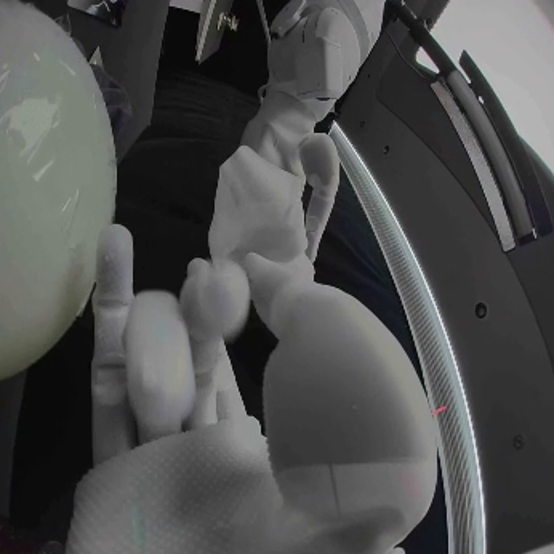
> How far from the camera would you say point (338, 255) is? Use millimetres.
About 1238 millimetres
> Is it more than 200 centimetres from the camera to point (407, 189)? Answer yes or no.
No
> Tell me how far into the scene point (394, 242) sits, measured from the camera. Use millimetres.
About 1493 millimetres
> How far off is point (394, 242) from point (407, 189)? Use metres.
About 0.365 metres
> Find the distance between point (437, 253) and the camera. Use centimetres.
About 122.0 centimetres
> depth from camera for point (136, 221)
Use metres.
About 0.680 metres
